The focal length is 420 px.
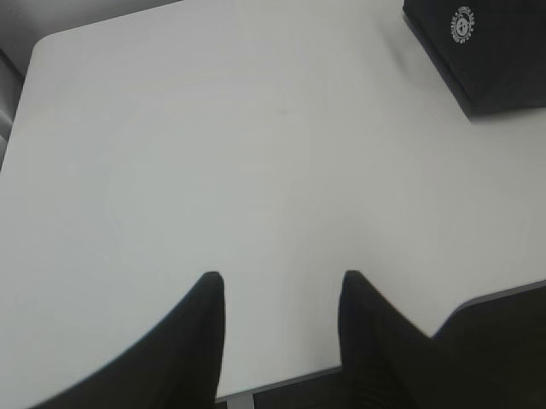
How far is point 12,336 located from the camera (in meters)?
0.328

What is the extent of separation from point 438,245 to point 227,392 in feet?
0.596

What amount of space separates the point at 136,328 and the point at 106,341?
0.024m

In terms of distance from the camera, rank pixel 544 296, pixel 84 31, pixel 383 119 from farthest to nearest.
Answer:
pixel 84 31
pixel 383 119
pixel 544 296

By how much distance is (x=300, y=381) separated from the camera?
0.276 m

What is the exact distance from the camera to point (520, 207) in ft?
1.046

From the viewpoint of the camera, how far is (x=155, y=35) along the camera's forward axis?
0.529m

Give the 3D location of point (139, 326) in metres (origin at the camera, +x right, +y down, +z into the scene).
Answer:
(-0.100, 0.102, 0.316)

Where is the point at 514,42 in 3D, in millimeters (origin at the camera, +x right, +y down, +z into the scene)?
(176, -109, 310)

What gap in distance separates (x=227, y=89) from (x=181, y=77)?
0.063 metres

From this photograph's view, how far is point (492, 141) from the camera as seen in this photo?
0.357 m

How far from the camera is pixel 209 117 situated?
43.0cm

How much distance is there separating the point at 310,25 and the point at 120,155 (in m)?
0.258

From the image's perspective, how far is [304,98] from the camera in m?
0.422

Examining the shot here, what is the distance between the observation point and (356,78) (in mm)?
426

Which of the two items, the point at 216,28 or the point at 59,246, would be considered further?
the point at 216,28

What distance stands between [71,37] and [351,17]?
1.192 ft

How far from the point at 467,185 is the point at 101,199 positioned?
0.320 meters

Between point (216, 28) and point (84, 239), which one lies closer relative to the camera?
point (84, 239)

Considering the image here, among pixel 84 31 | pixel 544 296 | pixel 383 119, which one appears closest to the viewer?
pixel 544 296

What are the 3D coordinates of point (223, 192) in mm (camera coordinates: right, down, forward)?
(-45, 2, 373)

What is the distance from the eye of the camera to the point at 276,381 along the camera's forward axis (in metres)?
0.279
